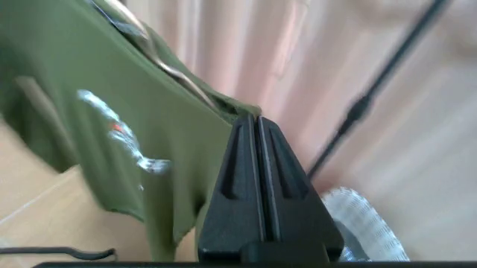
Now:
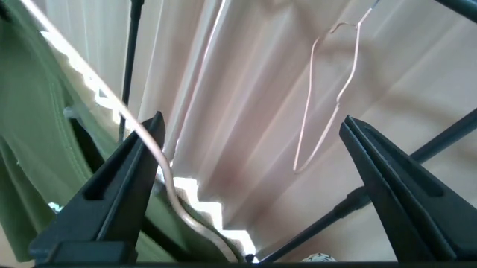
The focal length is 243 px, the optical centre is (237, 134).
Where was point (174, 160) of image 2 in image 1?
hidden
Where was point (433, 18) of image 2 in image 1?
out of view
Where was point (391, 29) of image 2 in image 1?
out of view
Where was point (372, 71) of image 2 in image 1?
out of view
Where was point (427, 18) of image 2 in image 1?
out of view
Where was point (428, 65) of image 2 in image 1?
out of view
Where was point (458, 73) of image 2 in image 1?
out of view
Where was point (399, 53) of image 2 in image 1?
out of view
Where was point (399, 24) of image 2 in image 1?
out of view
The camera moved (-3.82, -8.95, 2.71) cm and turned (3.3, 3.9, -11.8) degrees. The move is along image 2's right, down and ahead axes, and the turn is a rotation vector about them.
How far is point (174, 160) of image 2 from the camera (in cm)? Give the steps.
Match in image 1: hidden, so can't triangulate
Estimated depth ≈ 113.0 cm
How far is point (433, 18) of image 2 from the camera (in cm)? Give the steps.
Match in image 1: out of view, so can't triangulate
Estimated depth ≈ 41.5 cm
